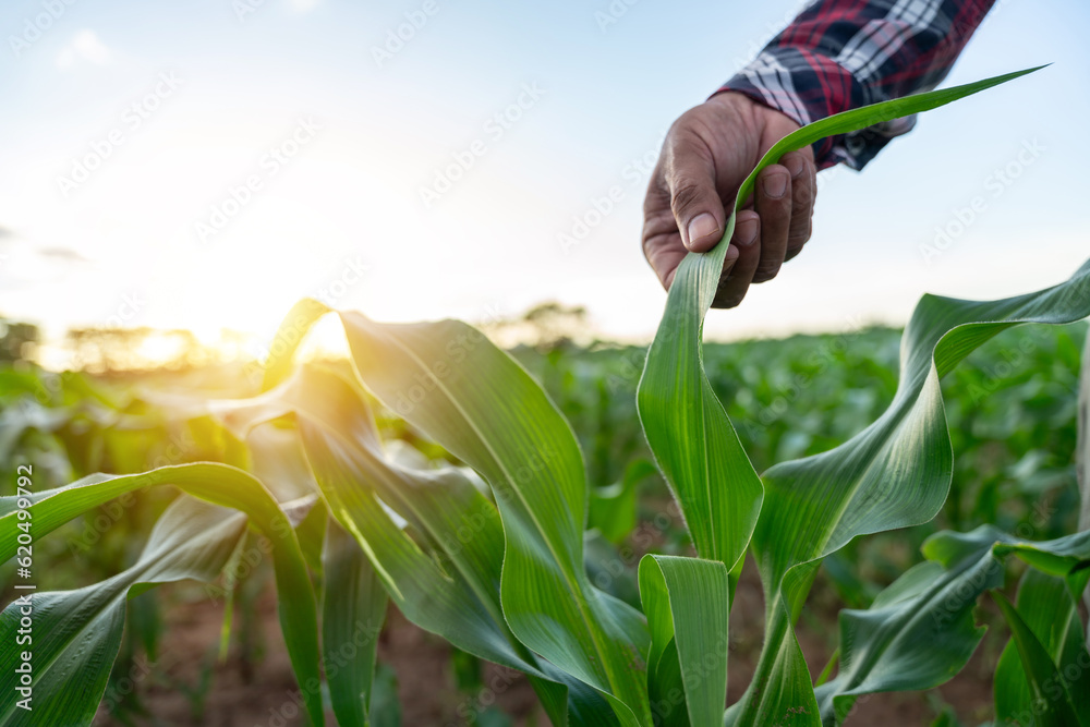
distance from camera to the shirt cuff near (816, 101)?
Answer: about 465 millimeters
